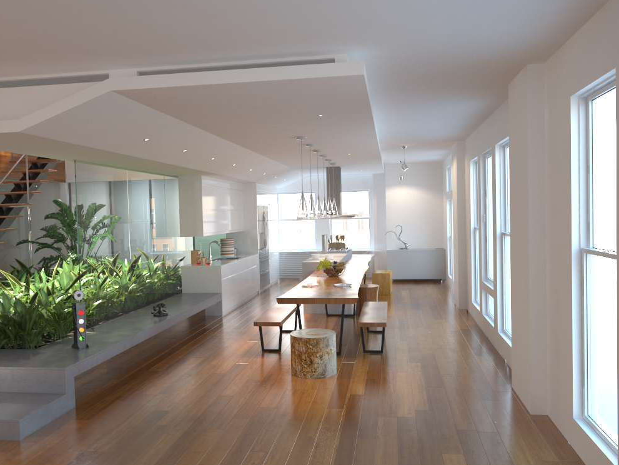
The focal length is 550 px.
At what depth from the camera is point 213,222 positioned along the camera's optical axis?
30.9 feet

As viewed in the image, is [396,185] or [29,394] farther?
[396,185]

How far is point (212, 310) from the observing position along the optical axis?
8948 millimetres

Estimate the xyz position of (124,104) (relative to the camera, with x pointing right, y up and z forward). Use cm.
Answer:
(-144, 100, 432)

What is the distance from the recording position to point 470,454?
365cm

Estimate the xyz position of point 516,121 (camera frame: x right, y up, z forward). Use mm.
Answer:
(1729, 927, 4641)

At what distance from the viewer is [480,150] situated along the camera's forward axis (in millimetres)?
7296

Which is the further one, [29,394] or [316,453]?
[29,394]

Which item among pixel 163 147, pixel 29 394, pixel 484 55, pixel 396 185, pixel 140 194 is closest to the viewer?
pixel 484 55

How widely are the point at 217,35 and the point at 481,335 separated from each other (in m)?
5.27

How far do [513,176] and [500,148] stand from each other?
1573 mm

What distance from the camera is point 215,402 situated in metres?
4.80

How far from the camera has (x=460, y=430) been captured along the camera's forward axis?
4056 millimetres

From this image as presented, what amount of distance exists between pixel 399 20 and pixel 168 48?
1.49 m

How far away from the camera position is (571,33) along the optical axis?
138 inches

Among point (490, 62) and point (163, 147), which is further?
point (163, 147)

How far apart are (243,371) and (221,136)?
265 centimetres

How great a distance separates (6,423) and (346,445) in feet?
8.20

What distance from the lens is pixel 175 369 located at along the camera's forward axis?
5.85 m

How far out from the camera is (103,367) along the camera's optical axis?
581 centimetres

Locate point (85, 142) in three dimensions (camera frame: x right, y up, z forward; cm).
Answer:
(-197, 79, 485)

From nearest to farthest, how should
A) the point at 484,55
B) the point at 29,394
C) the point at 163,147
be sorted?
the point at 484,55
the point at 29,394
the point at 163,147

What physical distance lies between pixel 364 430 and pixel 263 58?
9.15 feet
